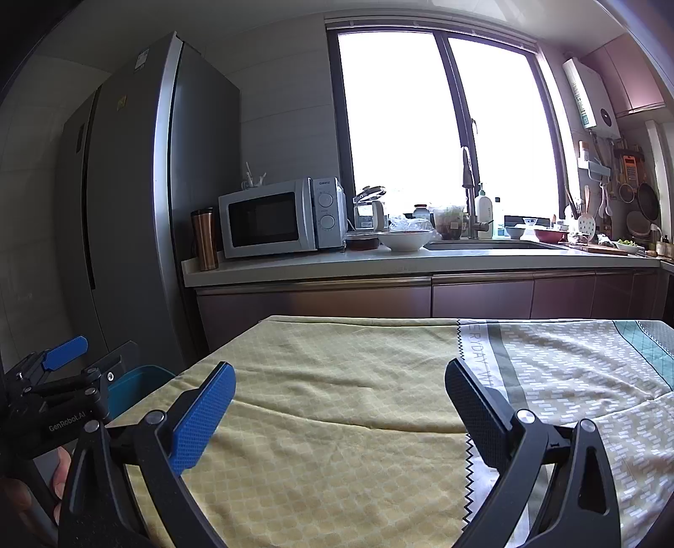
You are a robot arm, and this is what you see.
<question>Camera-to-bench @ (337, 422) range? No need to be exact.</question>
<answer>Roughly 235 millimeters from the viewpoint.</answer>
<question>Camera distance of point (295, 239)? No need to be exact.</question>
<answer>847 millimeters from the camera.</answer>
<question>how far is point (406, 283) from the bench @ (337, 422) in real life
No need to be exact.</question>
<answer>That's roughly 493 millimeters.</answer>
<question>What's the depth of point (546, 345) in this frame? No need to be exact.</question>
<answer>Estimated at 299 millimeters.</answer>
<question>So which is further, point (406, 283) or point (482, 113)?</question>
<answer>point (482, 113)</answer>
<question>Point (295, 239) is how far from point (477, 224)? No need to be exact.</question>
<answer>Approximately 816 millimeters.</answer>
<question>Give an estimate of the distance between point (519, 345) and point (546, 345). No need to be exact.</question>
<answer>I get 49 millimeters.</answer>
